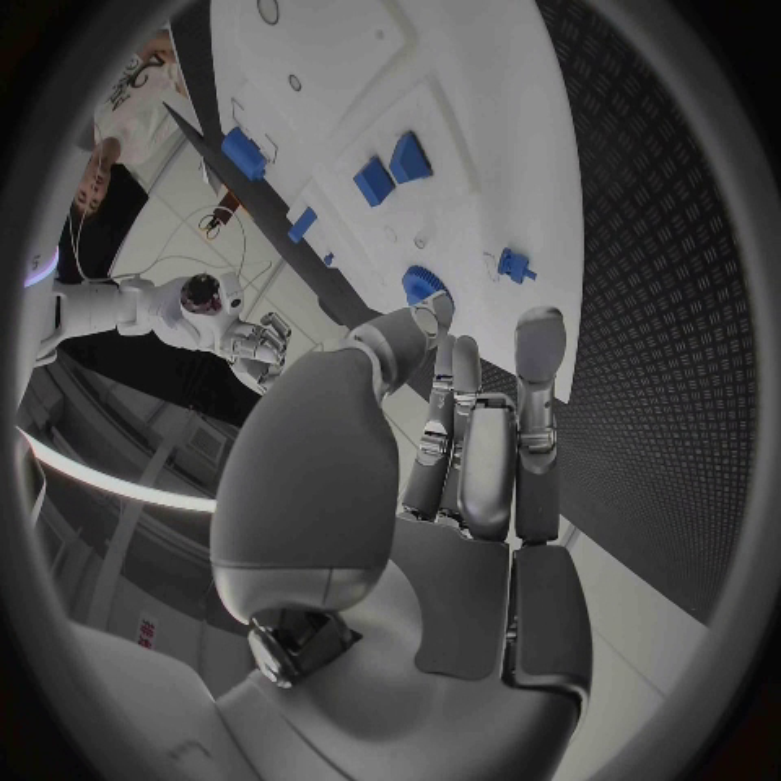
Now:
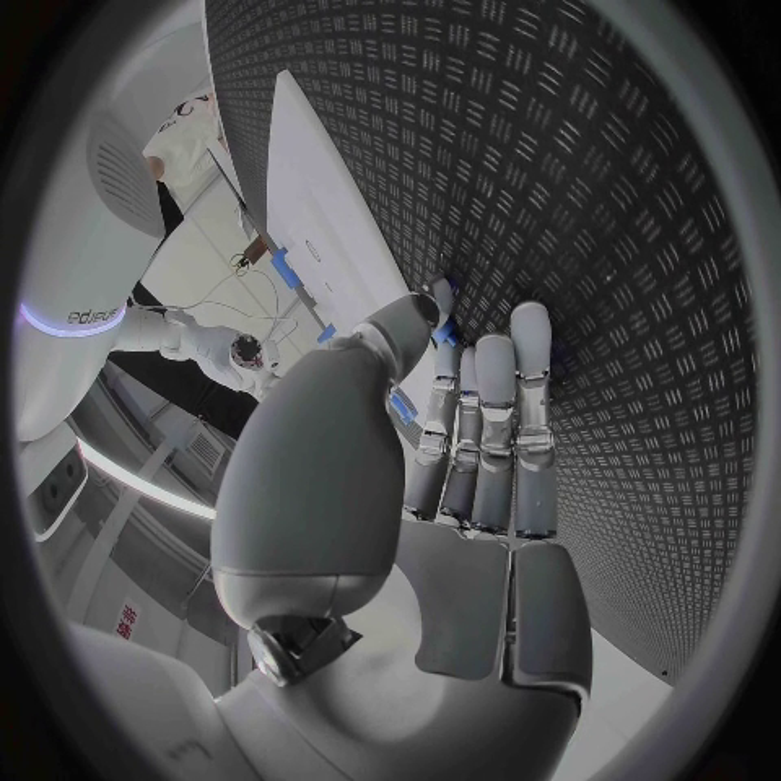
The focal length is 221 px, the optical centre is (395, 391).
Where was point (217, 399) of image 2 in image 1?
[206, 384]
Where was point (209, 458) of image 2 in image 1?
[211, 450]
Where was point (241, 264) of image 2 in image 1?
[211, 226]
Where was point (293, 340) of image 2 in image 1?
[280, 305]
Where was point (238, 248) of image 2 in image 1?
[209, 215]
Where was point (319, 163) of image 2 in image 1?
out of view
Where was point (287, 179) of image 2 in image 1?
out of view
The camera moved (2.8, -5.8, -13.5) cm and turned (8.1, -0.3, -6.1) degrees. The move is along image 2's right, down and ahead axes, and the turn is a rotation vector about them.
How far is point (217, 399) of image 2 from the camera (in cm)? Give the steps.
In image 1: (206, 384)
Lens distortion: too large to triangulate
Depth by eye: about 149.9 cm
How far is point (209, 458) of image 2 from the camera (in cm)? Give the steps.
In image 1: (211, 450)
Lens distortion: too large to triangulate
Depth by eye: about 278.4 cm
